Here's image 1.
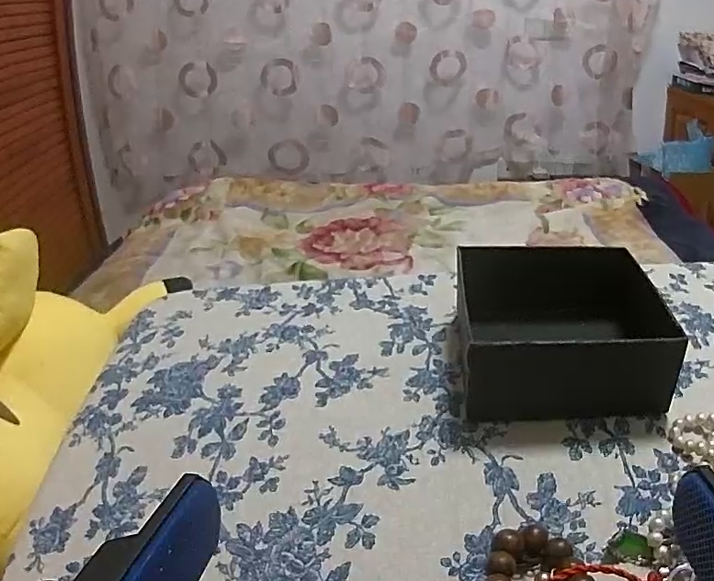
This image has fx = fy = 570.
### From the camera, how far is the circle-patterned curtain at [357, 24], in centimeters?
~198 cm

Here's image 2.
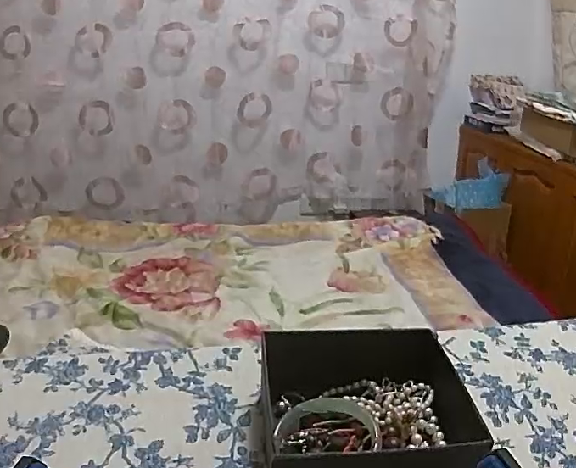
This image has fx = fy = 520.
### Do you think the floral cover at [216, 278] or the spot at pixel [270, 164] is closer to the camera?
the floral cover at [216, 278]

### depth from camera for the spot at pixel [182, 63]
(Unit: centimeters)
~201 cm

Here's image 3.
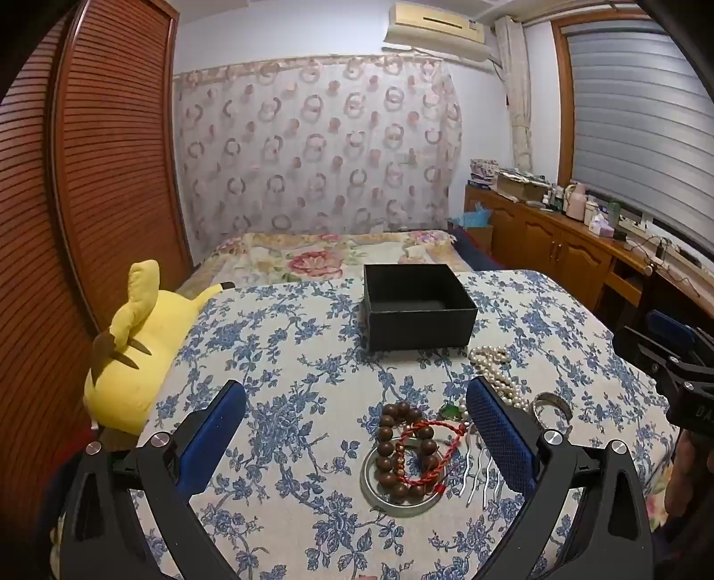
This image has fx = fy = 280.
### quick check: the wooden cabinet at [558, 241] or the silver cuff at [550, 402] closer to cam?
the silver cuff

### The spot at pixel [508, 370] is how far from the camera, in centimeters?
~29 cm

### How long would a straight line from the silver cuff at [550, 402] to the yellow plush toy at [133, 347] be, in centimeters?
~72 cm

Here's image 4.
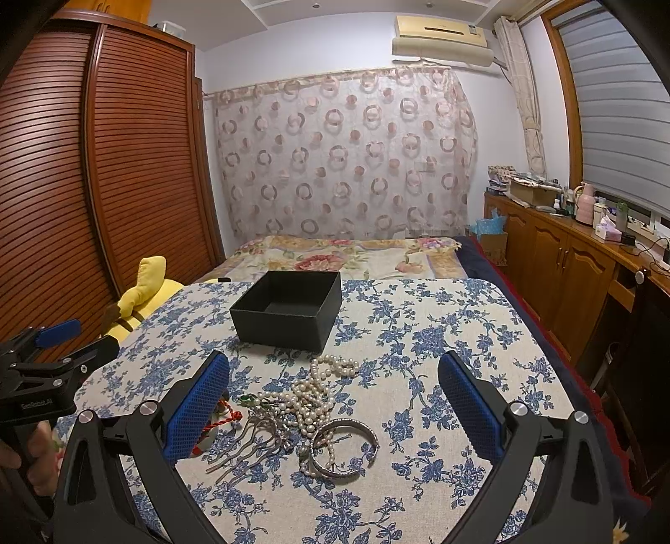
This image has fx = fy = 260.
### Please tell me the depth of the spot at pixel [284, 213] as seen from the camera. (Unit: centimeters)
~224 cm

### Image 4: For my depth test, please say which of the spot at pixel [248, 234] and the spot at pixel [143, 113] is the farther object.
the spot at pixel [248, 234]

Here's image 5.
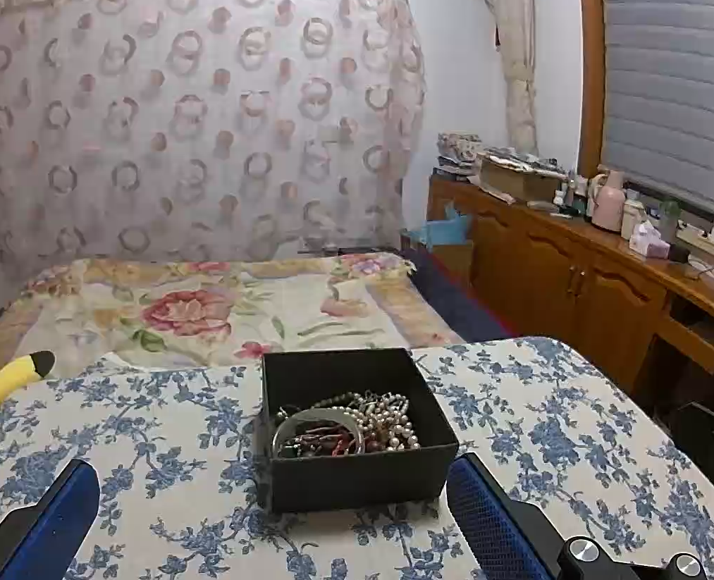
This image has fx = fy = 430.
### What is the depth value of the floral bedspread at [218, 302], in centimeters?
~121 cm

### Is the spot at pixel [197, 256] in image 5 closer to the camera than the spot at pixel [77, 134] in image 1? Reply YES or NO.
NO

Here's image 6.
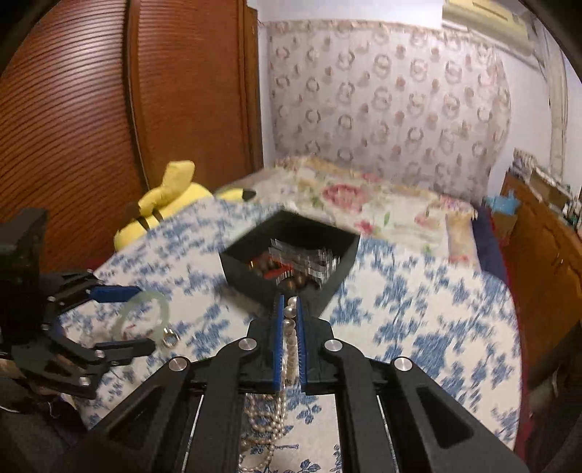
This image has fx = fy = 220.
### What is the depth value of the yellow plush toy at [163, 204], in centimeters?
~65 cm

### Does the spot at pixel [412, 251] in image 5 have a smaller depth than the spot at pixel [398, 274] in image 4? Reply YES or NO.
NO

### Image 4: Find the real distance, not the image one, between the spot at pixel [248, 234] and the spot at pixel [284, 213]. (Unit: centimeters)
~43 cm

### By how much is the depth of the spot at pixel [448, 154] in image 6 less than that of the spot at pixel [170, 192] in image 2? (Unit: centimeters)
70 cm

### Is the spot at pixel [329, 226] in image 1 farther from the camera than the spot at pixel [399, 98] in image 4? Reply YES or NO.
NO

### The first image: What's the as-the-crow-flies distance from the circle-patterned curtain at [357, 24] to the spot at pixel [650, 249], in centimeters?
~141 cm

